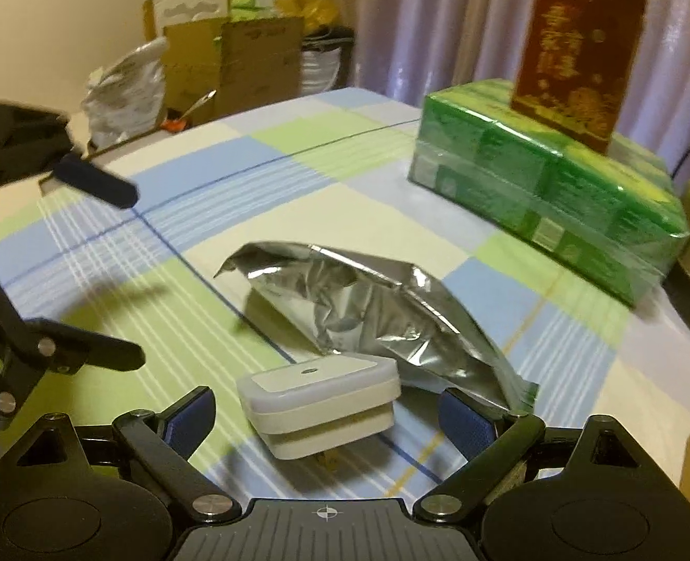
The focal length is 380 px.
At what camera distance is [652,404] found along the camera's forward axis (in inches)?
8.33

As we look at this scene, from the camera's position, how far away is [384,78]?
54.57 inches

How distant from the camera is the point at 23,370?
0.09 meters

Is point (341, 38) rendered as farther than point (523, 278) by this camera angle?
Yes

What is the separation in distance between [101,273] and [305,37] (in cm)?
126.2

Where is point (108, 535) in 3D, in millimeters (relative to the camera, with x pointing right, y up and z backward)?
(-34, -36, -39)

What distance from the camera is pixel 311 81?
130.0cm

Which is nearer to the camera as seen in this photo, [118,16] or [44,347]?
[44,347]

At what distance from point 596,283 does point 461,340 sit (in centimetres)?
22.4

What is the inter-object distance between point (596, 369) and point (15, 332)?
324 mm

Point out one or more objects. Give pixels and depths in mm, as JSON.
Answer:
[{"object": "square white plastic night-light plug", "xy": [321, 407], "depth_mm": 127}, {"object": "crumpled silver foil pouch", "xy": [379, 314], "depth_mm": 190}]

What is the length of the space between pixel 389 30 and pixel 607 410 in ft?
4.88

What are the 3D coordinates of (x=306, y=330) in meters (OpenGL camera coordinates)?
(-0.021, -0.027, -0.205)

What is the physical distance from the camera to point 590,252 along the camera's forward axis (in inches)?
11.39

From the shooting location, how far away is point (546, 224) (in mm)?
308

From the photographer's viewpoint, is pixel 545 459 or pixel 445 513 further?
pixel 545 459

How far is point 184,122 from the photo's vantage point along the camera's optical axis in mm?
962

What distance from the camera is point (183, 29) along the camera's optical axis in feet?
2.96
